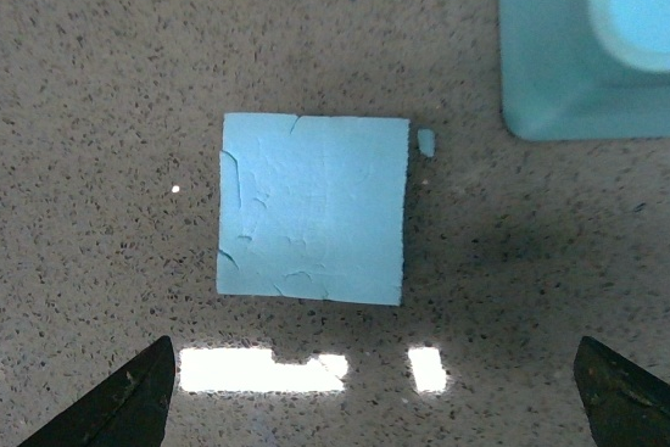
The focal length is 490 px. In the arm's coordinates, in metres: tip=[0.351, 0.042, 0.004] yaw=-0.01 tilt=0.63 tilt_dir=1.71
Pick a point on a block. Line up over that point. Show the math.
Block: at (313, 186)
Where the gripper would land: (369, 319)
Error right in the picture ≈ -0.017 m
Error up in the picture ≈ 0.044 m
Picture right, in the arm's axes = (cos(yaw), sin(yaw)) = (cos(-0.01), sin(-0.01)) = (1.000, -0.010)
Picture up, in the arm's axes = (-sin(yaw), cos(yaw)) = (0.010, 1.000)
Move = error right × picture right + error up × picture up = -0.017 × (1.000, -0.010) + 0.044 × (0.010, 1.000) = (-0.017, 0.044) m
Goal = tip + move = (0.351, 0.042) + (-0.017, 0.044) = (0.334, 0.086) m
Distance to move = √((-0.017)² + 0.044²) = 0.047 m
Lined up before moving (within 0.02 m)? 0.047 ≥ 0.02, so no
